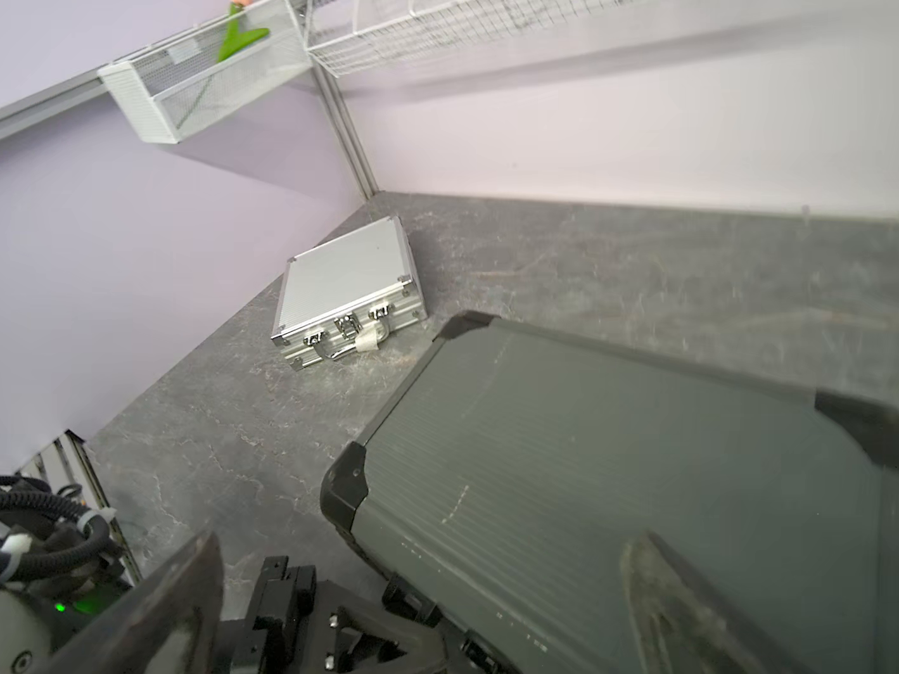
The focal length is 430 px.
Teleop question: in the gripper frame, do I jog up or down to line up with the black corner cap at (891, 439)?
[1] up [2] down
[2] down
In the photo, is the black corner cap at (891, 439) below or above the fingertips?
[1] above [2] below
[1] above
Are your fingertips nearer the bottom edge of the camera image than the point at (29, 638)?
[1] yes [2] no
[2] no
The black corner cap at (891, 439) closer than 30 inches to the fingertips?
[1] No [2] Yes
[2] Yes
